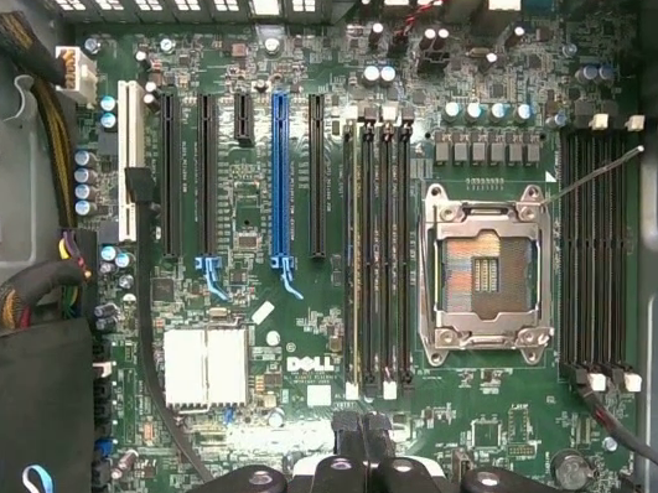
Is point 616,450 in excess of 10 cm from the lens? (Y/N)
Y
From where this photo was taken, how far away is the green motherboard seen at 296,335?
around 27.4 cm
